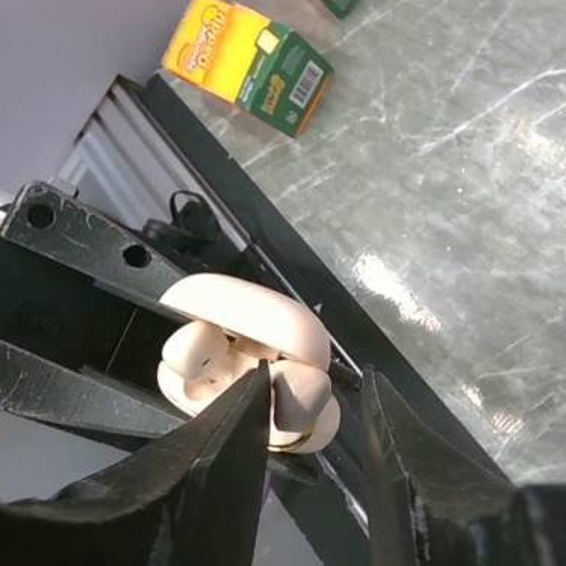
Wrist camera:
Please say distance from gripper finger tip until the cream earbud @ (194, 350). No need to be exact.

3 cm

